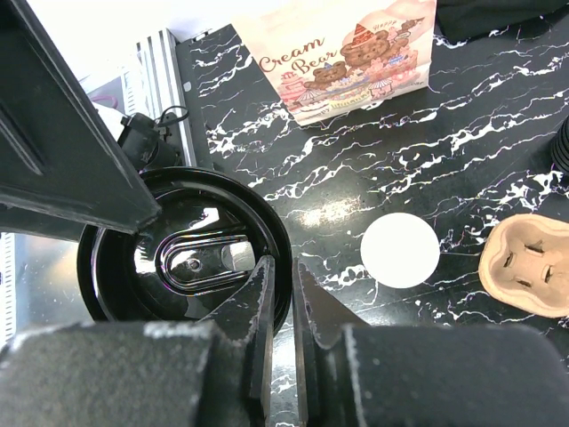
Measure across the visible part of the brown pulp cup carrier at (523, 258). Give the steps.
Real span ~ 10.6 cm
Endpoints: (523, 214), (523, 309)
Apparent span = 309 - 214 = 95 px
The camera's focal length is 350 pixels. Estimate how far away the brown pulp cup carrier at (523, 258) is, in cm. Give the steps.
Distance = focal length * real span / apparent span = 350 * 10.6 / 95 = 39.1 cm
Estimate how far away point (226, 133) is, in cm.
63.5
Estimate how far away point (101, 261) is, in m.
0.143
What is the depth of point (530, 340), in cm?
3.3
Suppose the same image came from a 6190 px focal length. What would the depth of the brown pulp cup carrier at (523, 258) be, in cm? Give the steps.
Distance = focal length * real span / apparent span = 6190 * 10.6 / 95 = 690.7 cm
